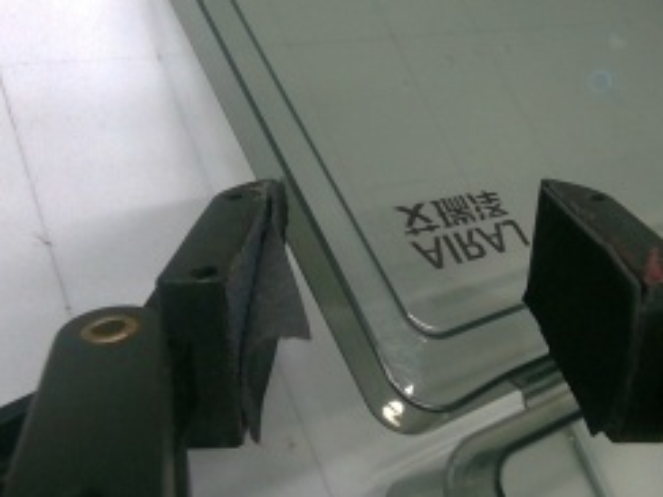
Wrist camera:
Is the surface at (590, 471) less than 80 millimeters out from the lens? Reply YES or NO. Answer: NO
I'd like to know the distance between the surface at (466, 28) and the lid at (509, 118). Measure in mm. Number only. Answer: 31
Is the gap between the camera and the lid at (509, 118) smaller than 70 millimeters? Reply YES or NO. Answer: NO
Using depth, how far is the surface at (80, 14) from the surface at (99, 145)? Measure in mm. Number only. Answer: 32
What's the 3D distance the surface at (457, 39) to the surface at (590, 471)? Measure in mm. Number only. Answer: 116
